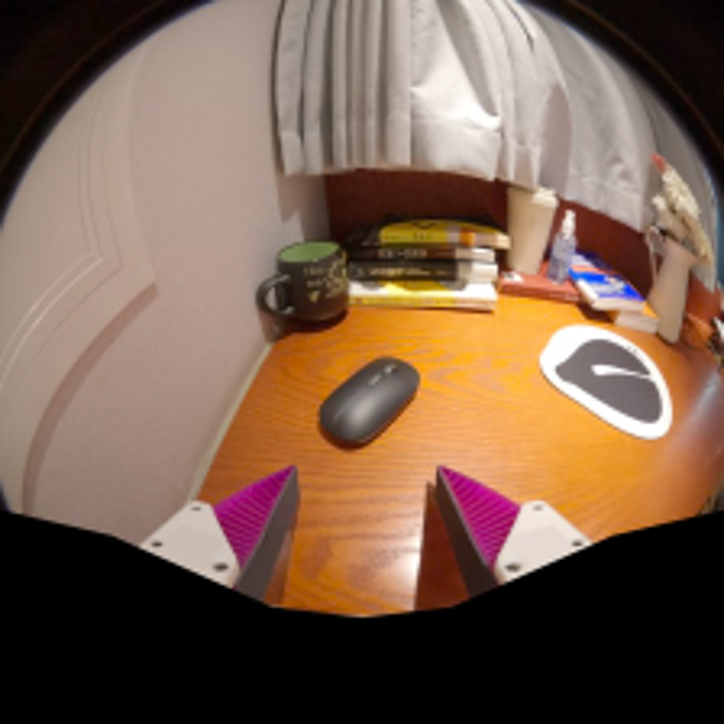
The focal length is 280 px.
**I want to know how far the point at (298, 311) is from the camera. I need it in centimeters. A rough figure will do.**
34 centimeters

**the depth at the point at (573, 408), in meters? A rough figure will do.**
0.24 meters

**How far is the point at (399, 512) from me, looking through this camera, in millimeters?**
189 millimeters

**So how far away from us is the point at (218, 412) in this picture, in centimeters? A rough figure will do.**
25 centimeters

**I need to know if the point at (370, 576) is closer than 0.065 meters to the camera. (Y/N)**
N

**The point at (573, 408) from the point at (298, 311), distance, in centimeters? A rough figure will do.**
34 centimeters

